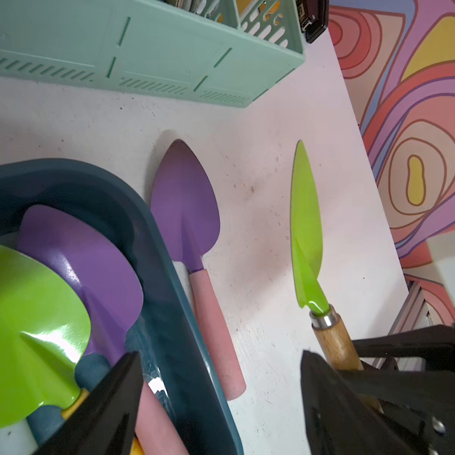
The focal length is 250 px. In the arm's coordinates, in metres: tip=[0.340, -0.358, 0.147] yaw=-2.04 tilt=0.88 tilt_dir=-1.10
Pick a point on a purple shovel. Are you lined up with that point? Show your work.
Purple shovel: at (189, 204)
Going straight down, the gripper lands at: (124, 323)
Gap right in the picture ≈ 0.053 m
Gap up in the picture ≈ 0.095 m
Picture right, in the arm's axes = (cos(yaw), sin(yaw)) = (cos(-2.04), sin(-2.04)) = (-0.452, -0.892)
Picture up, in the arm's axes = (-sin(yaw), cos(yaw)) = (0.892, -0.452)
Move = gap right · picture right + gap up · picture up = 0.053 · (-0.452, -0.892) + 0.095 · (0.892, -0.452) = (0.061, -0.090) m
Goal = tip + move = (0.340, -0.358) + (0.061, -0.090) = (0.401, -0.448) m
Length of the move = √(0.061² + (-0.090)²) = 0.109 m
Lined up (within 0.02 m)? 0.109 ≥ 0.02, so no
